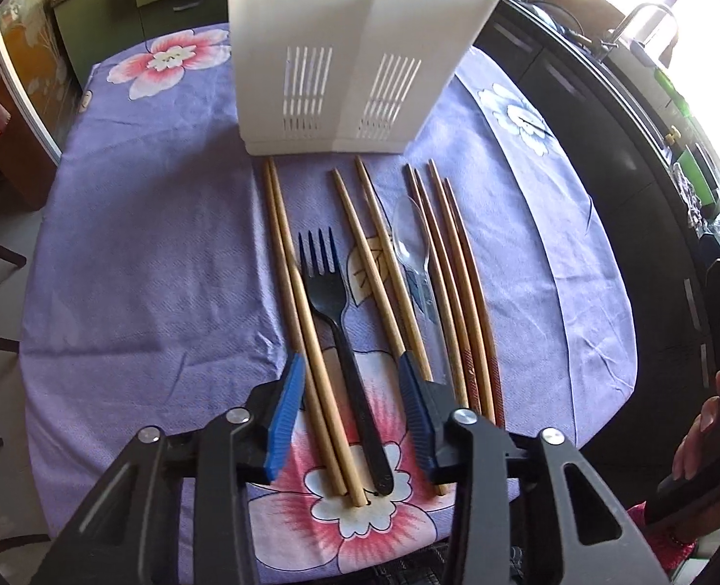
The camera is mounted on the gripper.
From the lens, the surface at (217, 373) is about 15 cm away.
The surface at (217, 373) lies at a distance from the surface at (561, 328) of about 27 cm.
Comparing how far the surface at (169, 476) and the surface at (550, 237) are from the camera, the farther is the surface at (550, 237).
